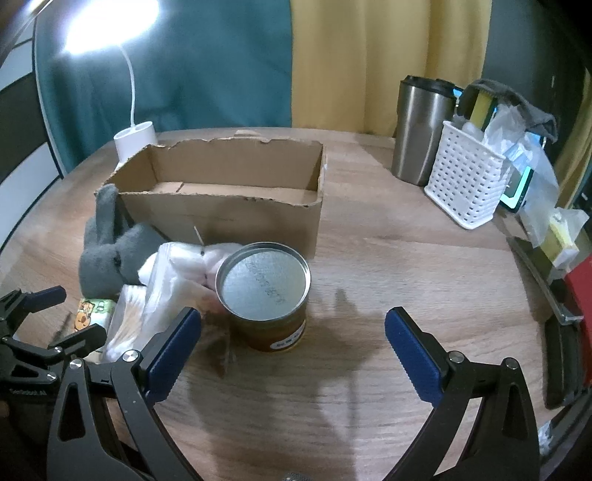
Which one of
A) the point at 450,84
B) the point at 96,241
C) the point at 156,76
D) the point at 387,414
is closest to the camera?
the point at 387,414

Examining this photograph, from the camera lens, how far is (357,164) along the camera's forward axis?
1.149ft

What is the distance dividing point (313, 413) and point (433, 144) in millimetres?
335

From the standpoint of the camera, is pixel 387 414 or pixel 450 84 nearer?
pixel 387 414

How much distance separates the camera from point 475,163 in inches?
7.55

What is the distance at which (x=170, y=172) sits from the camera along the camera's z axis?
0.289 meters

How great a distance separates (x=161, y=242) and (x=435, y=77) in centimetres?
59.0

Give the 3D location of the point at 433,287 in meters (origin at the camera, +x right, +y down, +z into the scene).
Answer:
(0.135, 0.043, 0.186)

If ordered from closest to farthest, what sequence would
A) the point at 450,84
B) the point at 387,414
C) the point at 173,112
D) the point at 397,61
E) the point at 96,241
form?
the point at 387,414, the point at 96,241, the point at 450,84, the point at 397,61, the point at 173,112

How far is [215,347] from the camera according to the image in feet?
0.483

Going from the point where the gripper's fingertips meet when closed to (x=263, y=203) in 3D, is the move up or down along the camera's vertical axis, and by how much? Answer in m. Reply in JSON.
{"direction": "up", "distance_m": 0.065}

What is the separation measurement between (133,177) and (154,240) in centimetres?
14.0

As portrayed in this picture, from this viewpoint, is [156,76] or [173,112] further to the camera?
[173,112]

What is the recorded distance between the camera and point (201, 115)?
467 millimetres

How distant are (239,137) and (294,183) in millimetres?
90

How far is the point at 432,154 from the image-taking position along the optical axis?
263 mm

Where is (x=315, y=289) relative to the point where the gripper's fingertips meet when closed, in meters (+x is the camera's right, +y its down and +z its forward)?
(0.018, 0.003, 0.061)

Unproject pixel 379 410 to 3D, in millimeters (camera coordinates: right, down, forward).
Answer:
(60, 116, 117)

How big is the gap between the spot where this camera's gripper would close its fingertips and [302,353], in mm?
49

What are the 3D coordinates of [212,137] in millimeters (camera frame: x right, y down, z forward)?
(-180, -235, 447)

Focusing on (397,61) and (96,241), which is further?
(397,61)

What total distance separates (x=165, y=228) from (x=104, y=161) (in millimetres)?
445

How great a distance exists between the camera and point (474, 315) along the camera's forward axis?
0.160 meters

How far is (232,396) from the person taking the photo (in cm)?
12.7

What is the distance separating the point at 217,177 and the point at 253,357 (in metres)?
0.232

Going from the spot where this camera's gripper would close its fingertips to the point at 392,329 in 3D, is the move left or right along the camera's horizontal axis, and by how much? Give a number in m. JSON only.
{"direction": "right", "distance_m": 0.047}

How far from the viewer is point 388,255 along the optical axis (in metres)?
0.215
